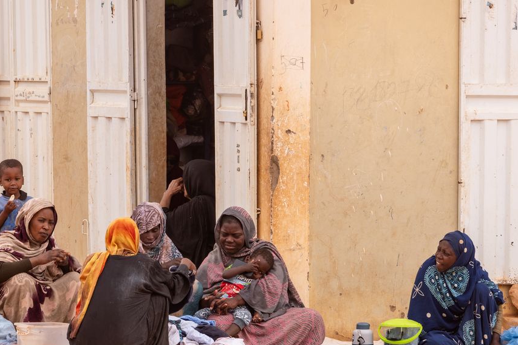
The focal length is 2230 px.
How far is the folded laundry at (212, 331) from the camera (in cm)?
1481.2
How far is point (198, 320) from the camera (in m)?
15.07
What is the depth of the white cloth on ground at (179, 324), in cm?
1492.2
